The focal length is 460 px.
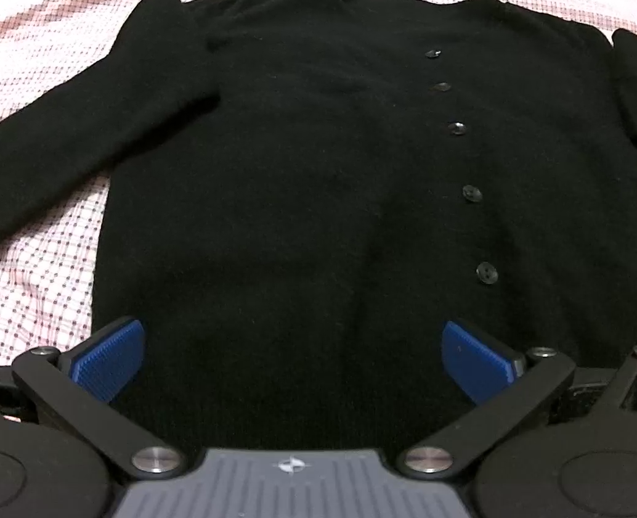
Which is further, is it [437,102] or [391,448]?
[437,102]

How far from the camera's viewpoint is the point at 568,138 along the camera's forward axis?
0.963 ft

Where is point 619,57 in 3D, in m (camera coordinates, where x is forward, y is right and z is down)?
(0.355, 0.300, -0.188)

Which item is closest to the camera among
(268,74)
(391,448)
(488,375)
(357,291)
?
(488,375)

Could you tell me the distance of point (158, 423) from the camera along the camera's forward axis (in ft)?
0.568

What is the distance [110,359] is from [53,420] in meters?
0.039

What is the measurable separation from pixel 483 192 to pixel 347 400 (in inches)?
5.71

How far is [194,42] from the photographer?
1.087 feet

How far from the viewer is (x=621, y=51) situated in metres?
0.352

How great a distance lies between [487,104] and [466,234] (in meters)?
0.135

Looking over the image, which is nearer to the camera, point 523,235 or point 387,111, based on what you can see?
point 523,235

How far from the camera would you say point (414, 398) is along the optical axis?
18.1cm

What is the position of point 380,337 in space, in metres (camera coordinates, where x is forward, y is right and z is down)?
(0.197, 0.027, 0.034)

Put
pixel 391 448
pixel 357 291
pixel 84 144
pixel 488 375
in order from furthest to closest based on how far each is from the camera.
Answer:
1. pixel 84 144
2. pixel 357 291
3. pixel 391 448
4. pixel 488 375

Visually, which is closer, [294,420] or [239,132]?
[294,420]

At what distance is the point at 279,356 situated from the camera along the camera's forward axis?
192mm

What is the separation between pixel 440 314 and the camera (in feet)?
0.669

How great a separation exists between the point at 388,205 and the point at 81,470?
8.01 inches

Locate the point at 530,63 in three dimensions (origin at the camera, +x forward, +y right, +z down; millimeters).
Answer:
(364, 195, -173)

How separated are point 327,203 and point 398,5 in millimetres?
316

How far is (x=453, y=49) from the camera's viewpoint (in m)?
0.368

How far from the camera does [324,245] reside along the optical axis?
22.5 centimetres

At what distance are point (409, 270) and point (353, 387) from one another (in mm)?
64
